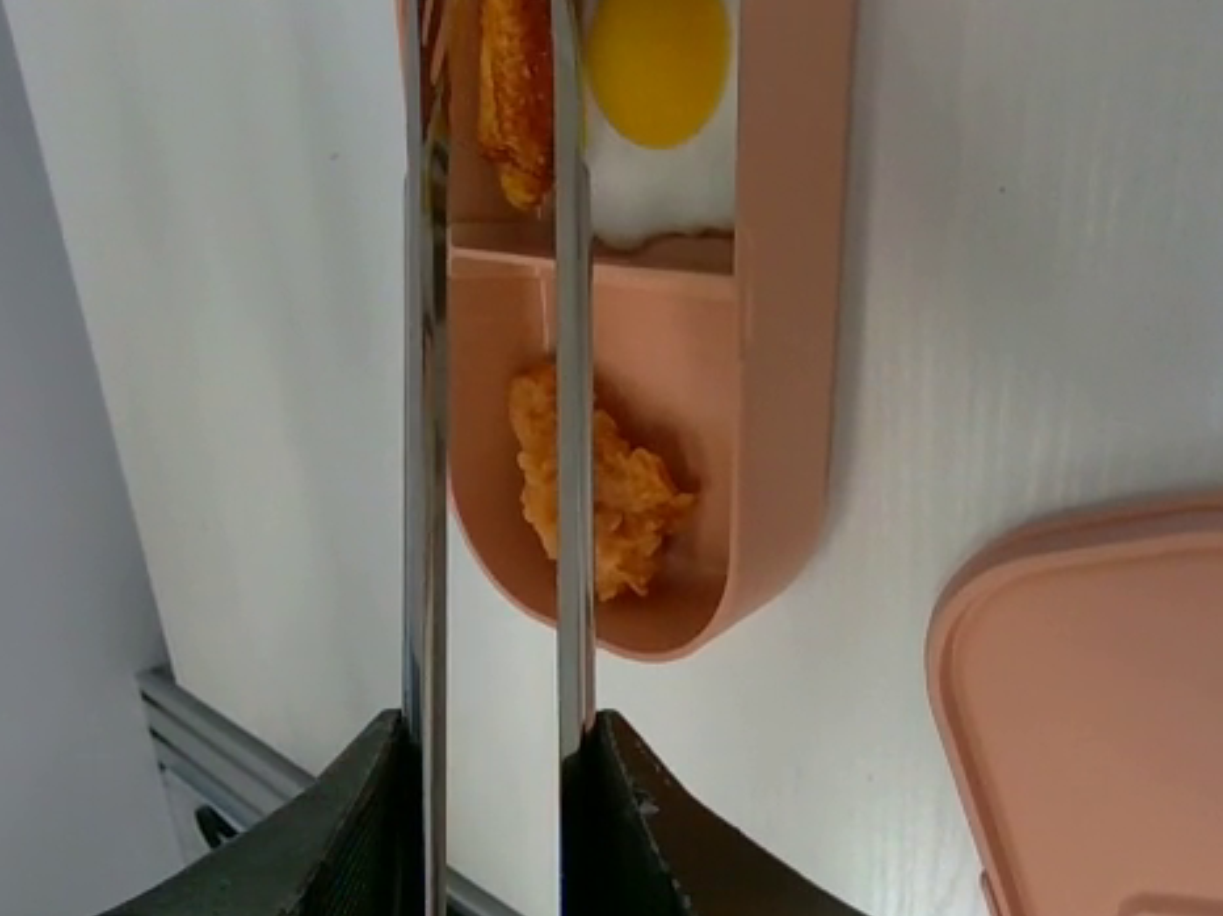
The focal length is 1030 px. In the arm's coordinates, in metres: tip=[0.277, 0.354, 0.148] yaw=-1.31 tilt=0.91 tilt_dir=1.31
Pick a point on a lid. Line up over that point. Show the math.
Lid: at (1145, 667)
Spot straight below the gripper: (947, 500)
Offset right in the picture ≈ 0.048 m
Offset up in the picture ≈ -0.020 m
Picture right, in the arm's axes = (cos(yaw), sin(yaw)) = (cos(-1.31), sin(-1.31)) = (0.258, -0.966)
Picture up, in the arm's axes = (-sin(yaw), cos(yaw)) = (0.966, 0.258)
Move = offset right * picture right + offset up * picture up = 0.048 * (0.258, -0.966) + (-0.020) * (0.966, 0.258) = (-0.007, -0.052) m
Target = tip + move = (0.277, 0.354) + (-0.007, -0.052) = (0.270, 0.302) m
Distance to move = sqrt((-0.007)^2 + (-0.052)^2) = 0.052 m
Lined up already (within 0.02 m)? 0.052 >= 0.02, so no
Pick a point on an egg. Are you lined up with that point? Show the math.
Egg: at (662, 30)
Spot straight below the gripper: (947, 500)
Offset right in the picture ≈ -0.078 m
Offset up in the picture ≈ 0.093 m
Picture right, in the arm's axes = (cos(yaw), sin(yaw)) = (cos(-1.31), sin(-1.31)) = (0.258, -0.966)
Picture up, in the arm's axes = (-sin(yaw), cos(yaw)) = (0.966, 0.258)
Move = offset right * picture right + offset up * picture up = -0.078 * (0.258, -0.966) + 0.093 * (0.966, 0.258) = (0.070, 0.099) m
Target = tip + move = (0.277, 0.354) + (0.070, 0.099) = (0.347, 0.453) m
Distance to move = sqrt(0.070^2 + 0.099^2) = 0.121 m
Lined up (within 0.02 m)? 0.121 >= 0.02, so no
